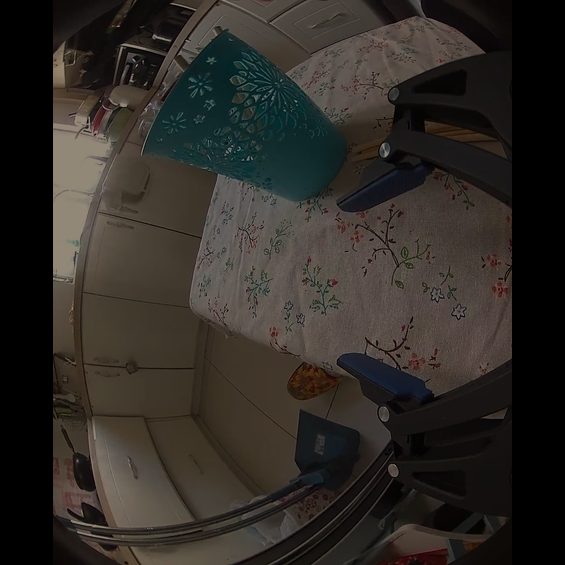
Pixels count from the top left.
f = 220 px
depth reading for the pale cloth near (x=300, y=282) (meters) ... 0.191
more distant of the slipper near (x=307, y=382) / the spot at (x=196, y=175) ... spot at (x=196, y=175)
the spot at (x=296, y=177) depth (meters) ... 0.171
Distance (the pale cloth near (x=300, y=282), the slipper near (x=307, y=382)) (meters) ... 0.436
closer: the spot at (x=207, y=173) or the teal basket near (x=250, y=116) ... teal basket near (x=250, y=116)
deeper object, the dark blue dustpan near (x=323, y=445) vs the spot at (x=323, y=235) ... dark blue dustpan near (x=323, y=445)
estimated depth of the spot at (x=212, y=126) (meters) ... 0.106
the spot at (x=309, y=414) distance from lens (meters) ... 0.626
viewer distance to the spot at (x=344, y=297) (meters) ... 0.158
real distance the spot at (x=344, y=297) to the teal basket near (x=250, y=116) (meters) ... 0.145
